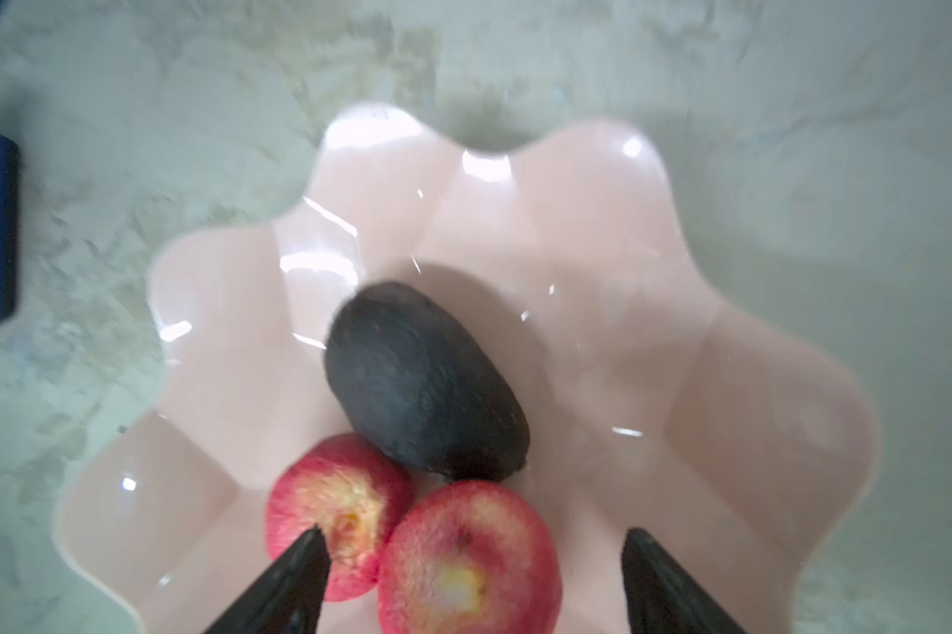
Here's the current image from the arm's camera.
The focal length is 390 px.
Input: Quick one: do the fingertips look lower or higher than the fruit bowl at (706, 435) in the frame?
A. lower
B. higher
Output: A
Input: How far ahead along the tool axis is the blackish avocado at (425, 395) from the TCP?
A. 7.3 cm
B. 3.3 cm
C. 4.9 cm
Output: C
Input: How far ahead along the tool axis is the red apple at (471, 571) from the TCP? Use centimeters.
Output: 1.2 cm
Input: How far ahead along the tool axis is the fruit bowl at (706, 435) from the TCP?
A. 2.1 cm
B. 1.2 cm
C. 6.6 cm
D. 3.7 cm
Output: D
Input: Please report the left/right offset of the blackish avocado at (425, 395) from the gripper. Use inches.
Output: 0.6 in left
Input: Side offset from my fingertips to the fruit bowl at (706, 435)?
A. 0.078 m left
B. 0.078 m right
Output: B
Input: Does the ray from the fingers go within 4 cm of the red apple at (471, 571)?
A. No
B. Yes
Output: B
